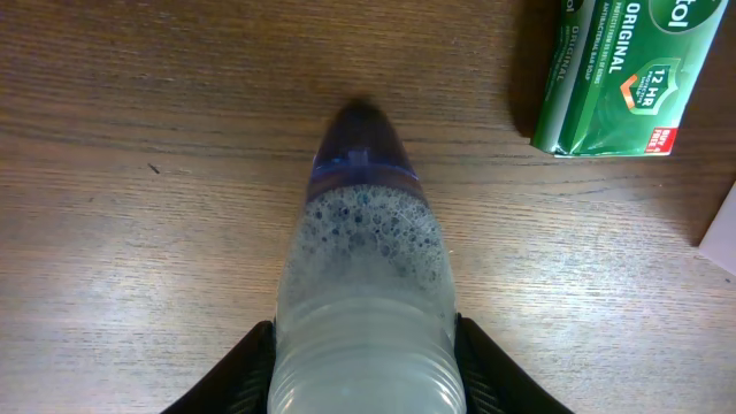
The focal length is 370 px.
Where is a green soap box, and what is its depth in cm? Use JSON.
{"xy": [621, 74], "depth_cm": 14.1}
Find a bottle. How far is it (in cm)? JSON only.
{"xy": [366, 231], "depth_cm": 8.6}
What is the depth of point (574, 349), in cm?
24.0
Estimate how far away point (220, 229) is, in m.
0.195
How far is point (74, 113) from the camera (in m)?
0.168
